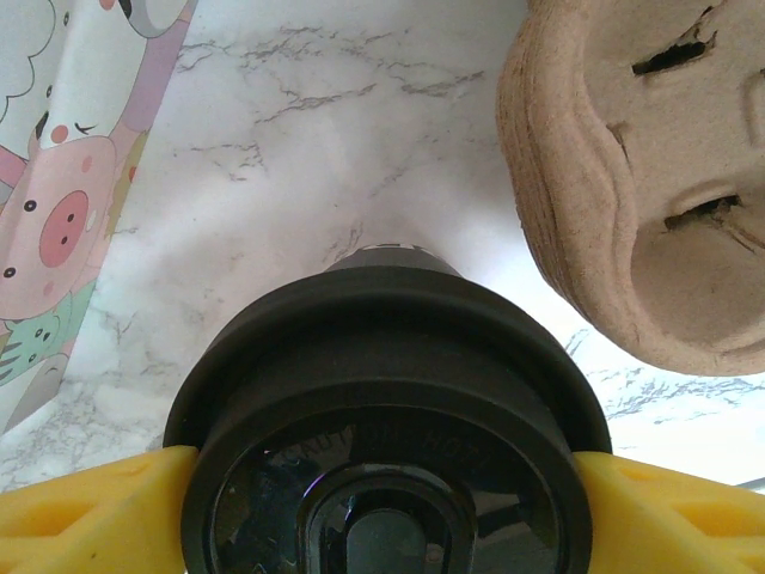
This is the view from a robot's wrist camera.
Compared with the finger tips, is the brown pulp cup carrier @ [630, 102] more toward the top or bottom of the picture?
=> Top.
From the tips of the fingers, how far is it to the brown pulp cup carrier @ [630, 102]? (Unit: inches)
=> 4.7 inches.
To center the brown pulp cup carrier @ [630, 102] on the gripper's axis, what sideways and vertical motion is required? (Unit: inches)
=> Right by 2.7 inches; up by 2.5 inches.
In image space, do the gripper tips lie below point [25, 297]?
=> Yes.
